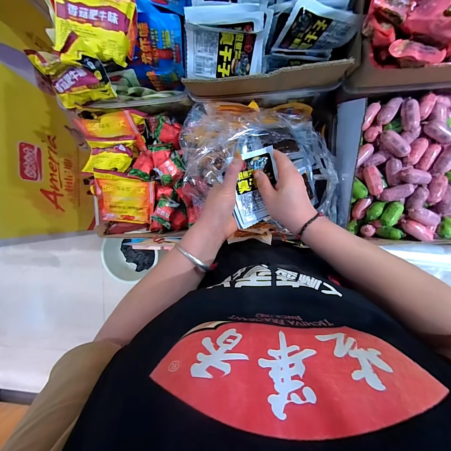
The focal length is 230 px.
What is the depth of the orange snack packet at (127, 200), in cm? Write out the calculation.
Edges: (94, 194), (155, 194)
Real size ~ 14.8 cm
Apparent size = 155 - 94 = 61 px
Depth = focal length * real size / apparent size = 230 * 14.8 / 61 = 55.8 cm
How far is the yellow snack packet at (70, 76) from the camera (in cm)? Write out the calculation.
Edges: (24, 50), (115, 97)
Real size ~ 19.5 cm
Apparent size = sqrt((115 - 24)**2 + (97 - 50)**2) = 102 px
Depth = focal length * real size / apparent size = 230 * 19.5 / 102 = 44.0 cm
